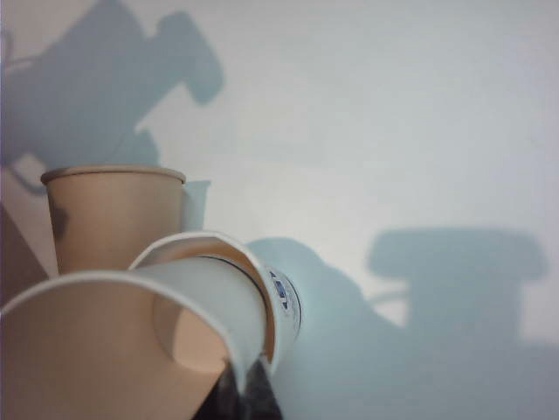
how far past the spot at pixel (506, 264) is the spot at pixel (272, 245), depth-wise
(A) 0.137 m (B) 0.069 m (C) 0.272 m (D) 0.035 m
D
how far past the spot at pixel (181, 251) is the spot at pixel (281, 138), depth-wise
(A) 0.182 m (B) 0.088 m
B
Tell me the distance between the camera and the spot at pixel (446, 58).
(A) 0.133 m (B) 0.235 m
B
What's the camera depth reading for the spot at pixel (449, 131)?
(A) 0.123 m (B) 0.227 m
B
Depth of the spot at pixel (453, 96) from the viewer?
(A) 0.079 m (B) 0.134 m (C) 0.230 m
C
